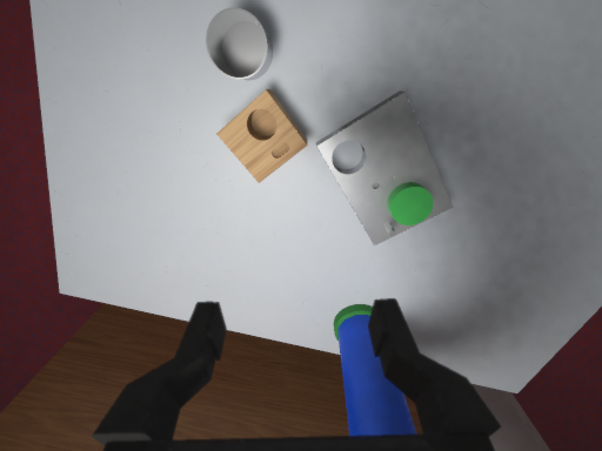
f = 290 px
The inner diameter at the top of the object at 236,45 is 6 cm.
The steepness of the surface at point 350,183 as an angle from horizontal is 0°.
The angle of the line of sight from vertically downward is 26°.
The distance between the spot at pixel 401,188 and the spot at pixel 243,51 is 25 cm.
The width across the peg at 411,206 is 5 cm.
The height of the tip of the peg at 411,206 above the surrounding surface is 2 cm.
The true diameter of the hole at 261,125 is 4 cm.
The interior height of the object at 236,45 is 5 cm.
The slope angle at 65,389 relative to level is 90°.
